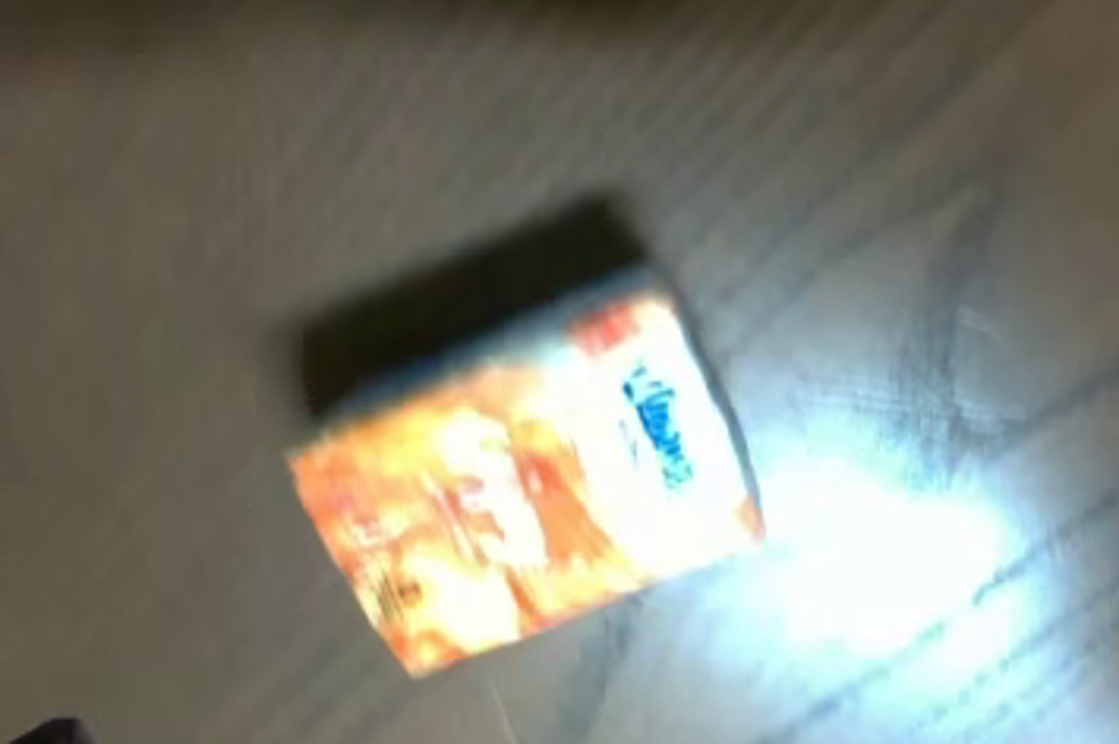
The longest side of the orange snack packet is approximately 7 cm.
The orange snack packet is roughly 5 cm across.
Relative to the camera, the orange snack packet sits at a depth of 18 cm.
